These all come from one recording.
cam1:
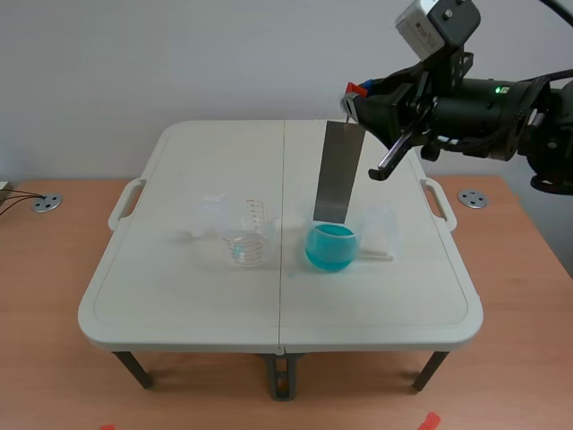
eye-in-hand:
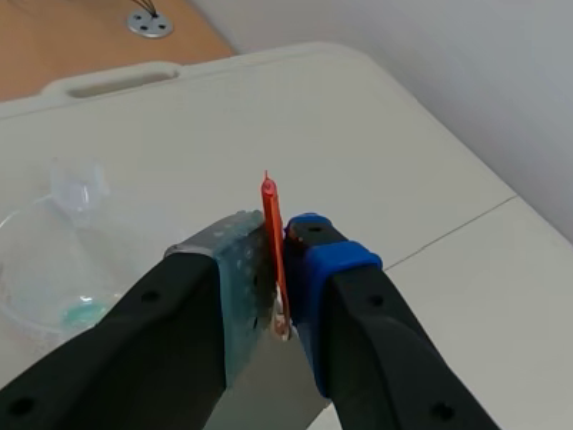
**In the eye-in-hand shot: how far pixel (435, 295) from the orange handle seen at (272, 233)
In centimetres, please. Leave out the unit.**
33.6

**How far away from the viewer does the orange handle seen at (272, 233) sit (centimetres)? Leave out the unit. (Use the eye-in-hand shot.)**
12.6

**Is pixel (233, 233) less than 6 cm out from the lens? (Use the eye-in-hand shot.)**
nope

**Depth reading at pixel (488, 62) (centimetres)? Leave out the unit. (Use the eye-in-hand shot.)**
59.4

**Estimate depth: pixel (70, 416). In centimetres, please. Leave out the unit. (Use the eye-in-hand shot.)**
6.5

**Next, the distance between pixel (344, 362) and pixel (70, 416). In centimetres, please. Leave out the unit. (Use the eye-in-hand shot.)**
4.4

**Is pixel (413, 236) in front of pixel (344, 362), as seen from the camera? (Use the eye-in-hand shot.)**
nope

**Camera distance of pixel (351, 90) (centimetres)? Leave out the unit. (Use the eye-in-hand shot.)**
58.6

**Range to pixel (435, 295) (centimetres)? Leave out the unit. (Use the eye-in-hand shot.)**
43.4

